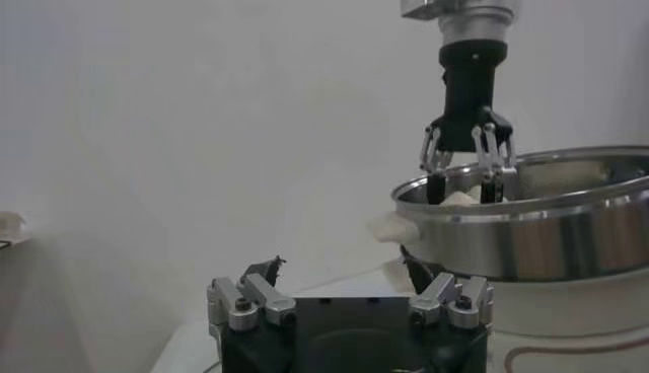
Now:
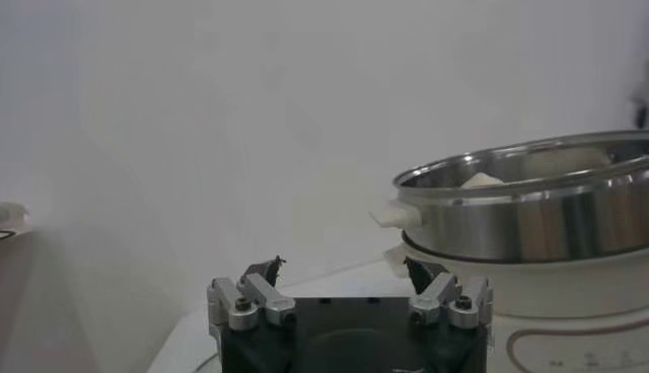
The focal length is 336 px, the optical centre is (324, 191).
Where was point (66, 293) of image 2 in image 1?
[63, 301]
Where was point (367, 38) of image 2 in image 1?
[367, 47]
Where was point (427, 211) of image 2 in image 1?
[425, 226]
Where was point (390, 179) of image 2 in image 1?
[389, 192]
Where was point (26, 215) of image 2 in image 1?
[23, 224]
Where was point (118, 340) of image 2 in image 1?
[114, 348]
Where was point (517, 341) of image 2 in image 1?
[516, 357]
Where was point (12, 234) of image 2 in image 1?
[9, 244]
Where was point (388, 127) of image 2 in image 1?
[387, 136]
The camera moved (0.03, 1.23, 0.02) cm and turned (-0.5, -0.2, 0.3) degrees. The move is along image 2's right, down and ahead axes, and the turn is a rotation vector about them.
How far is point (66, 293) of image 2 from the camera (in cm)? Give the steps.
In image 1: (63, 301)
Lens distortion: small
Without the rotation = (63, 301) rotated by (0.5, 0.2, -0.3) degrees = (66, 299)
Disparity in y = 299 - 293 = 6 px, too small to triangulate
Depth by eye ≈ 64.8 cm
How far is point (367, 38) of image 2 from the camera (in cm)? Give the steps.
In image 1: (367, 47)
Lens distortion: small
Without the rotation = (367, 47) rotated by (0.5, 0.2, -0.3) degrees = (368, 43)
Disparity in y = 43 - 38 = 5 px, too small to triangulate
Depth by eye ≈ 69.6 cm
